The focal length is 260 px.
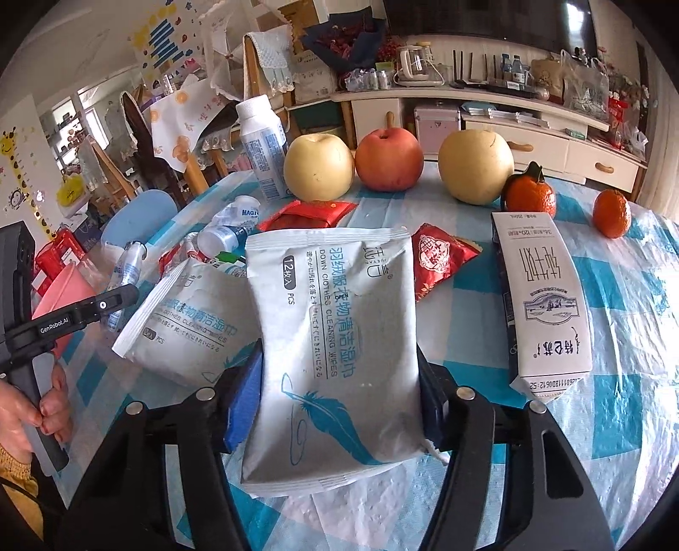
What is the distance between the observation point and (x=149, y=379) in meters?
0.164

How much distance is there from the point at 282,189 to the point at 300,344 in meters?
0.257

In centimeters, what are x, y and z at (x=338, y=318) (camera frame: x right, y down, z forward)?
(0.1, 1.7, 10.3)

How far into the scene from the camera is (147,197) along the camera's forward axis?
0.573 metres

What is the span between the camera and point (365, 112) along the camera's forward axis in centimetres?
109.3

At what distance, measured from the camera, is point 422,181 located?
0.922 feet

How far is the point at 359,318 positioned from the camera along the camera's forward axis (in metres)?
0.103

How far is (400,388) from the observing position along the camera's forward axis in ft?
0.296

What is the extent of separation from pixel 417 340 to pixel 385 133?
21.8 centimetres

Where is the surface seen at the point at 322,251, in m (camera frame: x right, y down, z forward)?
(-0.005, -0.011, 0.107)

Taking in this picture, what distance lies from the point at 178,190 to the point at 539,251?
5.448 feet

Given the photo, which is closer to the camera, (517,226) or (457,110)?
(517,226)

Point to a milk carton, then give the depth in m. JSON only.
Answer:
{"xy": [548, 305], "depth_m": 0.113}

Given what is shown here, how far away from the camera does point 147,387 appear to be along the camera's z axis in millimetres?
159

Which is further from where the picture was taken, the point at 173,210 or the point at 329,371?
the point at 173,210

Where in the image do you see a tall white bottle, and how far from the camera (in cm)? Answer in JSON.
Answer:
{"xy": [263, 144], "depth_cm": 26.4}

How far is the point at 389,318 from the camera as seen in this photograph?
0.329 feet

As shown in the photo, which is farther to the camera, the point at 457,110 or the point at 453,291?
the point at 457,110

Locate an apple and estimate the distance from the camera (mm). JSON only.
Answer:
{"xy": [388, 159], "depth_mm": 241}

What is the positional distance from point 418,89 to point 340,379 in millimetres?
1276
